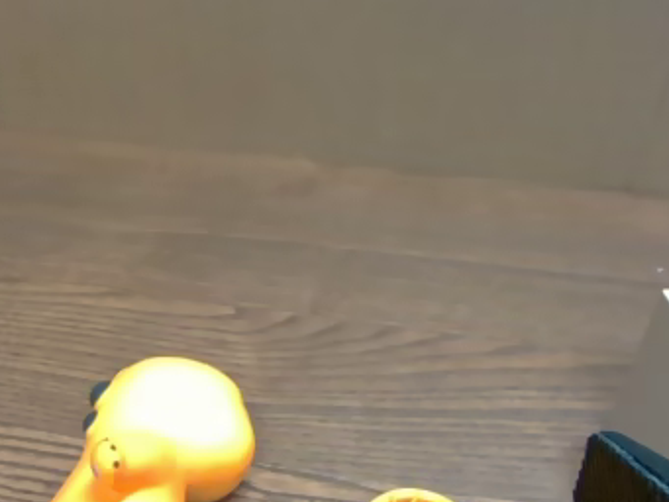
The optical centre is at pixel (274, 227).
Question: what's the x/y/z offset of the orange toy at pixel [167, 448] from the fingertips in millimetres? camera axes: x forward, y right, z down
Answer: 137, -38, 47

